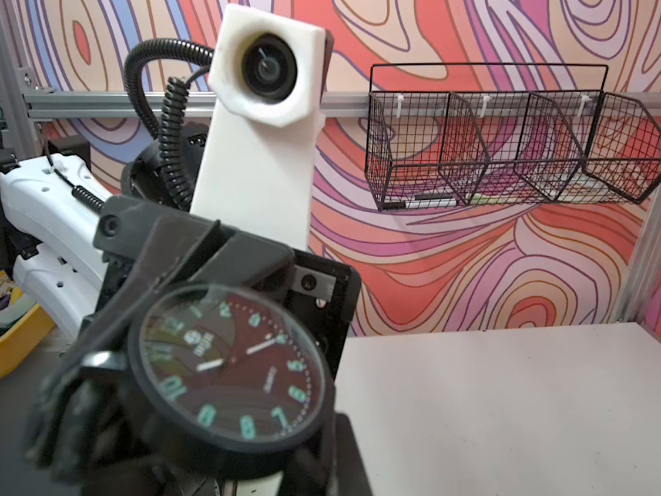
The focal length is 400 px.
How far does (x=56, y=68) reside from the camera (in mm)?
533

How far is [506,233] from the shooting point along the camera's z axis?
0.710 m

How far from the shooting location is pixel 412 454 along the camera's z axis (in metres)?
0.529

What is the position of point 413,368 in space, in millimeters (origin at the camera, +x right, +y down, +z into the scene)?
(134, 177, 654)

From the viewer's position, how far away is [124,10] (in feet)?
1.662

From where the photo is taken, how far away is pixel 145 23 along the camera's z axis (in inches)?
20.27

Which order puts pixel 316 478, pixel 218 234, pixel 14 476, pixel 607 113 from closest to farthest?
pixel 316 478 → pixel 218 234 → pixel 14 476 → pixel 607 113

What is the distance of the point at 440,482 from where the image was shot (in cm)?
49.9

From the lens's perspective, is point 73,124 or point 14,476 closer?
point 14,476

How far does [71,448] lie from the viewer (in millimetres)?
76

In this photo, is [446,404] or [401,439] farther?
[446,404]

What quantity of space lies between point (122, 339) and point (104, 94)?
577mm

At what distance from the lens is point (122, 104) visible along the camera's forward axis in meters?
0.548

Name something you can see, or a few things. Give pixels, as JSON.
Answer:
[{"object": "dial", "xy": [231, 372]}]

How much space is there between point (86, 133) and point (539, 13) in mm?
687

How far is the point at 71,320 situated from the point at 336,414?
0.340 meters

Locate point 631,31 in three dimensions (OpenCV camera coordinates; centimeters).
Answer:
(45.3, -30.5, 56.6)

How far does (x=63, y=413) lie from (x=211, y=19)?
0.557 metres
